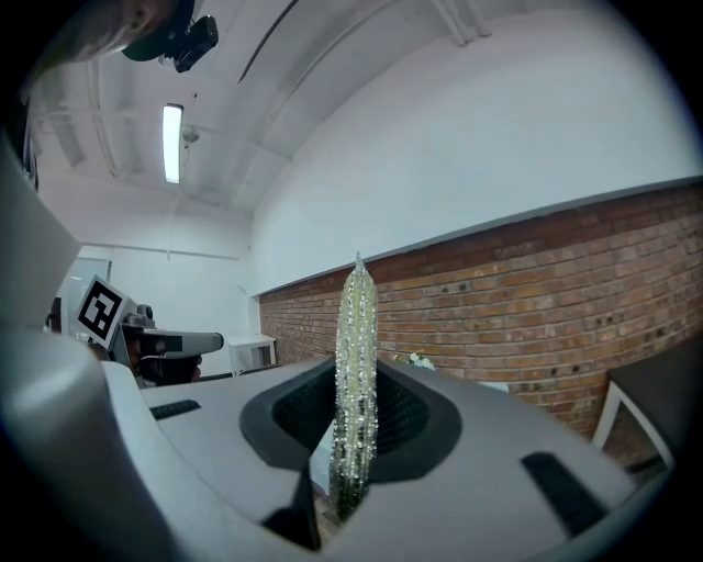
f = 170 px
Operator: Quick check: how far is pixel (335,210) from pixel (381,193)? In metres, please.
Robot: 0.382 m
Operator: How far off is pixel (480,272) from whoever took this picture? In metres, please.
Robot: 0.625 m
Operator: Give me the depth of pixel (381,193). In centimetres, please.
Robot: 84.4 cm
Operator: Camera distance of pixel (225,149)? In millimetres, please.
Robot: 1470 mm
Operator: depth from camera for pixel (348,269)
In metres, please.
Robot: 1.184 m
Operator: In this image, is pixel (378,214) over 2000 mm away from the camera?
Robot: no
